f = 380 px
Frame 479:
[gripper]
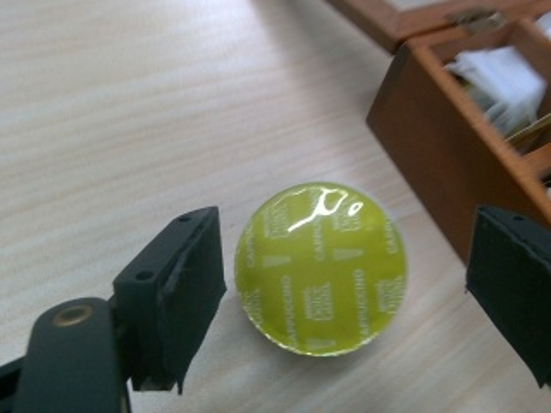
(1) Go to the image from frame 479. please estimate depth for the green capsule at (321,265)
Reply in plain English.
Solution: The camera is separated from the green capsule at (321,265) by 4.2 inches.
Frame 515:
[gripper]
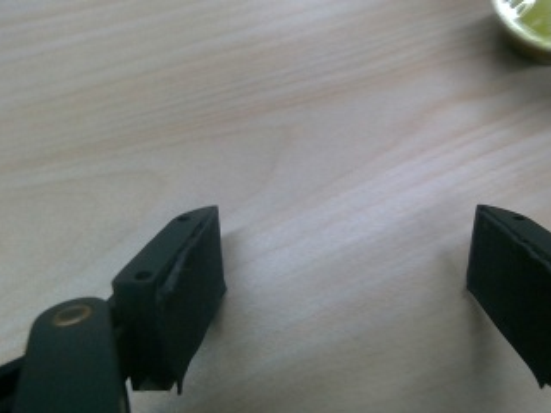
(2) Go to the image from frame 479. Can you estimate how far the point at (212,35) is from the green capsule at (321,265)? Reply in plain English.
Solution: The estimated distance from the point at (212,35) to the green capsule at (321,265) is 5.9 inches.
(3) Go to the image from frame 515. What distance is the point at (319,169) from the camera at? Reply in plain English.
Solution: The point at (319,169) sits 4.8 inches from the camera.
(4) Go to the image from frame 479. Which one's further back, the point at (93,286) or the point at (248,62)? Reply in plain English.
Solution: Of the point at (93,286) and the point at (248,62), the one with the larger depth is the point at (248,62).
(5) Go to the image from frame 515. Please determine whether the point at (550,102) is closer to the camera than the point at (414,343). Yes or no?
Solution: No
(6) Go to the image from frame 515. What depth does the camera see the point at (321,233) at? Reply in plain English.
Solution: The estimated depth of the point at (321,233) from the camera is 4.5 inches.
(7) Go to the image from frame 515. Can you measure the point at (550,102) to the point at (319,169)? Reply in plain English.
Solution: distance from the point at (550,102) to the point at (319,169) is roughly 3.4 inches
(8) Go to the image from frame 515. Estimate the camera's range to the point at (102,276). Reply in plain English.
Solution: Relative to the camera, the point at (102,276) sits at a depth of 4.5 inches.
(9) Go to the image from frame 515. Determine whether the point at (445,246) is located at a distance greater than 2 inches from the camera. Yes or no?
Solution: Yes
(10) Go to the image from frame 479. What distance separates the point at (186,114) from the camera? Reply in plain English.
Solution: The camera sees the point at (186,114) at a depth of 6.9 inches.
